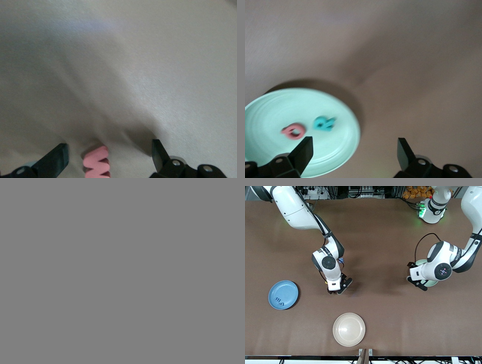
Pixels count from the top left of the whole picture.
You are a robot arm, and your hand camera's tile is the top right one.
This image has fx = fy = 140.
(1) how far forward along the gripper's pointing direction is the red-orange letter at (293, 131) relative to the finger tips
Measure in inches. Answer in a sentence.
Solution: Measured along the approach axis, the fingertips are short of the red-orange letter at (293, 131) by 3.6 inches.
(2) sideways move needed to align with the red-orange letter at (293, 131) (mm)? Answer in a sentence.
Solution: Relative to the jaws, the side-to-side position of the red-orange letter at (293, 131) is 118 millimeters left.
